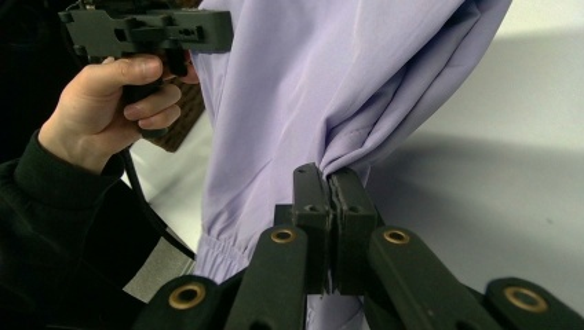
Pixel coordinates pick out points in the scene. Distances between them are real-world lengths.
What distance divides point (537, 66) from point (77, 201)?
0.381 metres

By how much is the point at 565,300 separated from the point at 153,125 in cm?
28.9

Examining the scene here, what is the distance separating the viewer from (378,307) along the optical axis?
0.065 m

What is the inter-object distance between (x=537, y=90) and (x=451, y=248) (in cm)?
10.2

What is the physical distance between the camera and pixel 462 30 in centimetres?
8.9

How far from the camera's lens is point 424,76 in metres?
0.095

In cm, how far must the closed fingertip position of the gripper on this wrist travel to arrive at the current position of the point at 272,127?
6.0

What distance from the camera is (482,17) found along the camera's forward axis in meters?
0.089

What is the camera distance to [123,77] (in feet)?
0.703

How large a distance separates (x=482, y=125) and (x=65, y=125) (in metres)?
0.311

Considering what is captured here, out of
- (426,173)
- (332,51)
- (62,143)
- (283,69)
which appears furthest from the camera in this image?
(62,143)

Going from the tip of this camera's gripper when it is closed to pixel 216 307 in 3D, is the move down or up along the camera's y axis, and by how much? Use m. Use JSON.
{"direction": "down", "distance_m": 0.019}

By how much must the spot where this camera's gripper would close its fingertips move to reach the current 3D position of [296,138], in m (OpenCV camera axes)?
(-0.007, -0.019, 0.025)

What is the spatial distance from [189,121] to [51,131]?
0.189 metres

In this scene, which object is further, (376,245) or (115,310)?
(115,310)

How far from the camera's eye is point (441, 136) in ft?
0.621

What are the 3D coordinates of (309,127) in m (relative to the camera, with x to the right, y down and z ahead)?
(0.007, -0.016, 0.128)

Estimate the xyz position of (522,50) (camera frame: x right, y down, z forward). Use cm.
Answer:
(14.2, -7.1, 18.3)

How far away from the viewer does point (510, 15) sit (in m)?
0.201

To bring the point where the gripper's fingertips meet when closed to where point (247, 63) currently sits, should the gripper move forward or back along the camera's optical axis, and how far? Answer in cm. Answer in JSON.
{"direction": "forward", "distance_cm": 5.1}

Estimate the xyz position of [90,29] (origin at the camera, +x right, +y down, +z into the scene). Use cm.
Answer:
(-14.2, -9.5, 20.9)

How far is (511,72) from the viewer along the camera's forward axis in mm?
181

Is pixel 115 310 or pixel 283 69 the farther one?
pixel 115 310

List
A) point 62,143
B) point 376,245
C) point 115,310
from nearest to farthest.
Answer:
point 376,245, point 62,143, point 115,310

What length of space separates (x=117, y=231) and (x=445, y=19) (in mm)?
1409

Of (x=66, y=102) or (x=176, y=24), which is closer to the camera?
(x=176, y=24)

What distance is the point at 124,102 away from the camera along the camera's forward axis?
0.851ft
